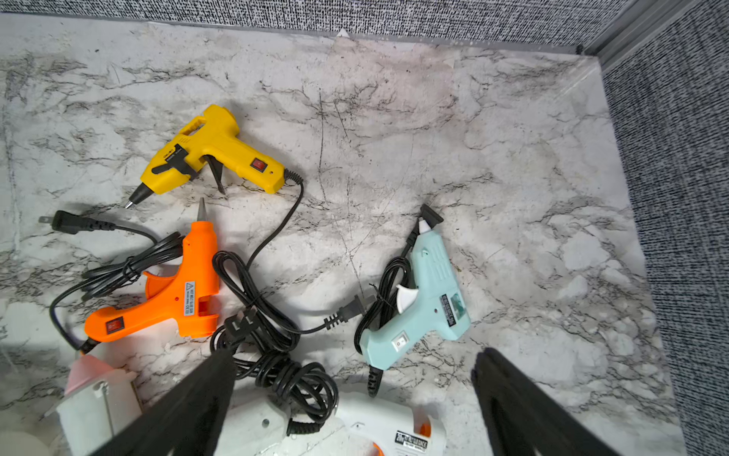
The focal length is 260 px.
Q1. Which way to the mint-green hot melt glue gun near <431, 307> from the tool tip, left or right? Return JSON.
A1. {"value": "right"}

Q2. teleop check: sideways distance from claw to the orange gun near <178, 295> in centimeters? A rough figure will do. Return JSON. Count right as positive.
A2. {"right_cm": -17}

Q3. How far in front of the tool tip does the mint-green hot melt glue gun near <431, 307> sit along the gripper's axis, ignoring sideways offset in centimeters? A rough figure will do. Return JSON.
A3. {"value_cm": 12}

